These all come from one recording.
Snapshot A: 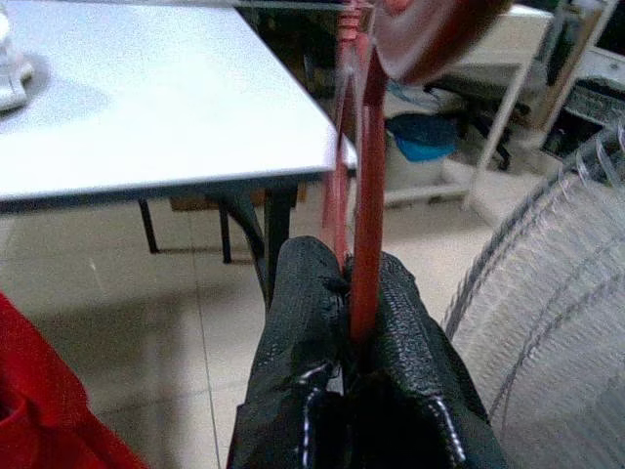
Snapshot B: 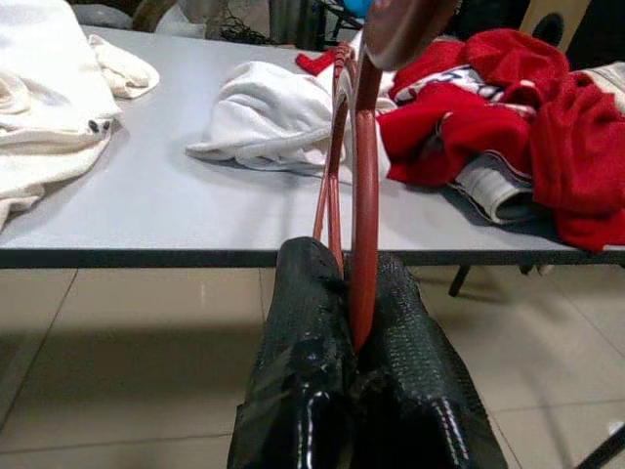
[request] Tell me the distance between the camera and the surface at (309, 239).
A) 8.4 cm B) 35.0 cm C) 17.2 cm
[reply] A
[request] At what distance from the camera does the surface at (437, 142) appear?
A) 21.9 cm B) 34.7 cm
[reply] B
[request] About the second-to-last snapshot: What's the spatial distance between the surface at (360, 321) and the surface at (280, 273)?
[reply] 2.1 cm
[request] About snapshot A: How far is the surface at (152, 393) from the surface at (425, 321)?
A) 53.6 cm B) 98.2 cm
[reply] B
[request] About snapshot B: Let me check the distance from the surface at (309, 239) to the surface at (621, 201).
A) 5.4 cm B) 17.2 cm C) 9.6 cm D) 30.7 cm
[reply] D
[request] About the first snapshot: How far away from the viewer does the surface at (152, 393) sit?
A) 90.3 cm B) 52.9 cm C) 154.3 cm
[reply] A
